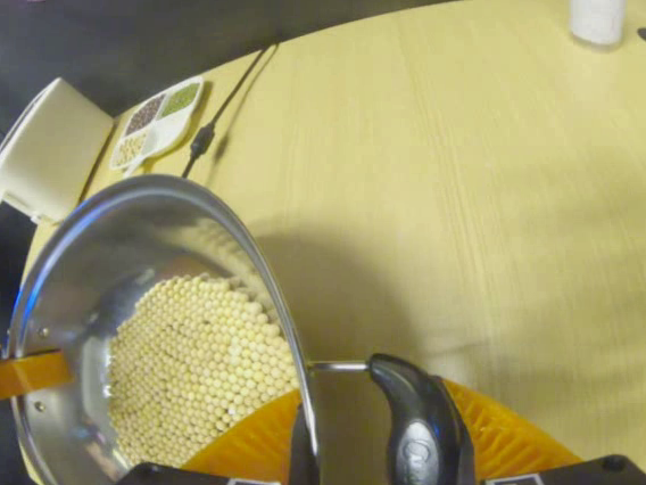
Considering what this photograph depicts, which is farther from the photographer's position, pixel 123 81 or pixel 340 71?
pixel 123 81

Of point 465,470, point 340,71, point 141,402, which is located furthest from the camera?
point 340,71

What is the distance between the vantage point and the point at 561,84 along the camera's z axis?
258 millimetres

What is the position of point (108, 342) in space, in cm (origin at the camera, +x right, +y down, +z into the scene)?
(-17.4, 8.8, 24.6)

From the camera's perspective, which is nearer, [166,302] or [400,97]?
[166,302]

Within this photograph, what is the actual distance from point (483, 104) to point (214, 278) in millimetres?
275

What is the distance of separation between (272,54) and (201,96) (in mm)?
121

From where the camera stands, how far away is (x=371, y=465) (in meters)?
0.193

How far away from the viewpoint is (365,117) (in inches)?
12.92

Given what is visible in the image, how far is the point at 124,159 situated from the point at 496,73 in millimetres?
470

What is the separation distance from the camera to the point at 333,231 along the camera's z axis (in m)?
0.287

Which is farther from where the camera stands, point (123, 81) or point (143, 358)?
point (123, 81)

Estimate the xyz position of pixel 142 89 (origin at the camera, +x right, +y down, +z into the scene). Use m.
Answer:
(-0.315, -0.286, 0.515)

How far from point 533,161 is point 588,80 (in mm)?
136

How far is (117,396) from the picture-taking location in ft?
0.743

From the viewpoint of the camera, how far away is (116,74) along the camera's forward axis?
0.472m

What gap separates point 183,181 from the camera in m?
0.168

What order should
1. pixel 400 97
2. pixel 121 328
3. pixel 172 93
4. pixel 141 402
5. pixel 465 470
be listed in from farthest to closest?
pixel 172 93 → pixel 400 97 → pixel 121 328 → pixel 141 402 → pixel 465 470

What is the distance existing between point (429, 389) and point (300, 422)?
4.1cm

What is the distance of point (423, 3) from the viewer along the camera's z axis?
385mm

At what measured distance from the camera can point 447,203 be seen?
0.258 m

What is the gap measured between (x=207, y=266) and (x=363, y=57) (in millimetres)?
325

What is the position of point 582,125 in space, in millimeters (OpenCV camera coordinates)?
(213, -112, 234)
